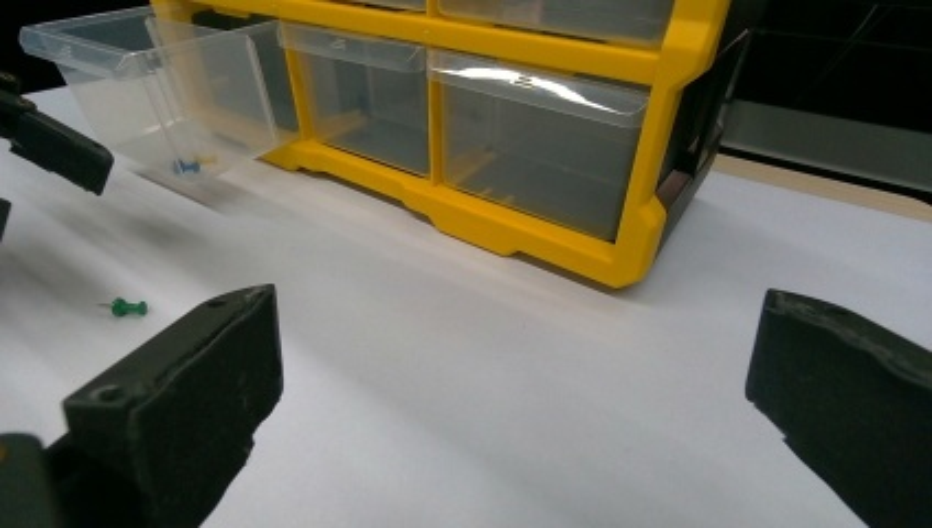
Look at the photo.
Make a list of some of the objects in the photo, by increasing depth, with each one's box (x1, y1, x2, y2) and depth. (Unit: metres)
1. yellow drawer organizer: [138, 0, 754, 288], 0.236 m
2. green push pin: [110, 297, 147, 317], 0.239 m

